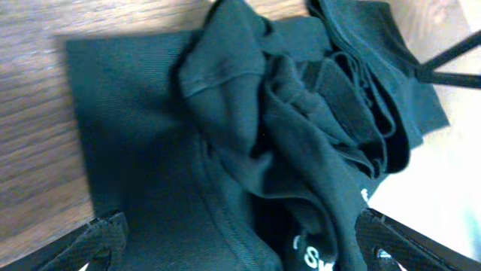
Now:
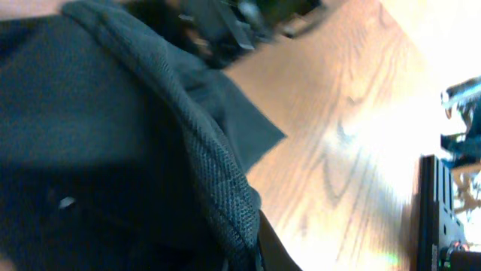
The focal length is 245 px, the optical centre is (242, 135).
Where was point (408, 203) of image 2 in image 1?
out of view
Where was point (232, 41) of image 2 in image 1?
moved
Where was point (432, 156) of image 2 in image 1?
out of view
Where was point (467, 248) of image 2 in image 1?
out of view
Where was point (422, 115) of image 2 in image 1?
out of view
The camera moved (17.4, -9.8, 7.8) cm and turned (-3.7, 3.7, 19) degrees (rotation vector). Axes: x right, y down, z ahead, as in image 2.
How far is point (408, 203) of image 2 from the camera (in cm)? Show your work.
In image 1: out of view, so can't triangulate
Estimated depth ≈ 37.9 cm
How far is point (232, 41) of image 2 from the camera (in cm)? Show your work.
In image 1: it moved, so can't triangulate
Estimated depth ≈ 14.8 cm
